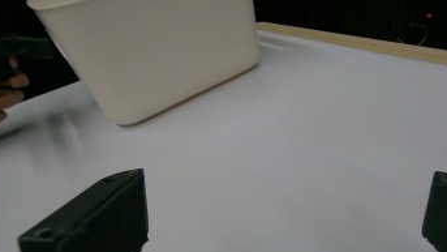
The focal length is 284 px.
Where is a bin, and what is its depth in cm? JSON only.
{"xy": [150, 50], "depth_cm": 32.7}
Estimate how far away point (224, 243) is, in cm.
20.7
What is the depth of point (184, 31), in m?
0.342
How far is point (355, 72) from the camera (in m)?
0.365
